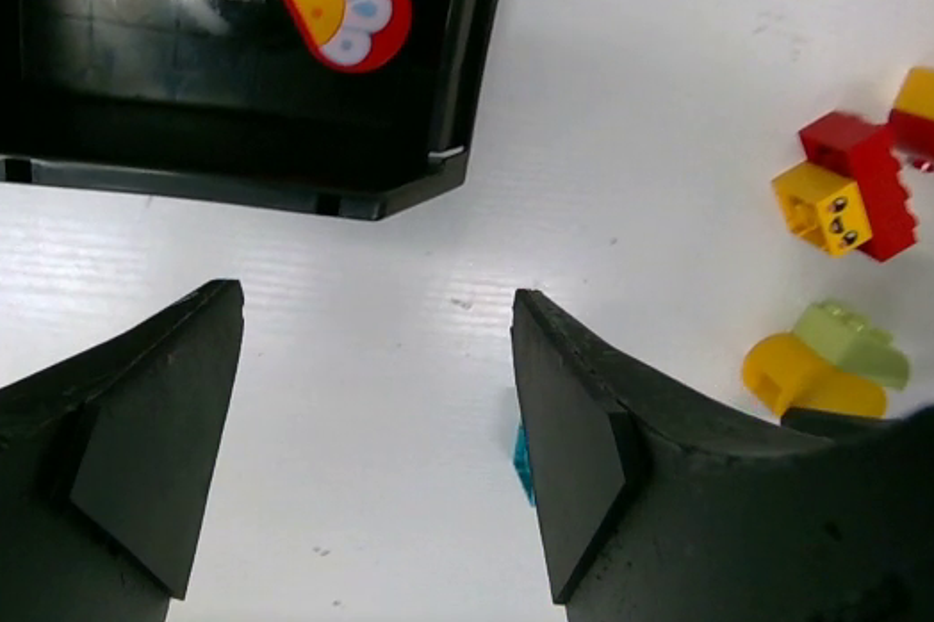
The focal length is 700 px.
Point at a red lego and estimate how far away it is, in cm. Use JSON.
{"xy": [851, 145], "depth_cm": 29.4}
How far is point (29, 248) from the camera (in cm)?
28.8
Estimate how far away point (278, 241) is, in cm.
30.3
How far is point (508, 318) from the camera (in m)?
0.334
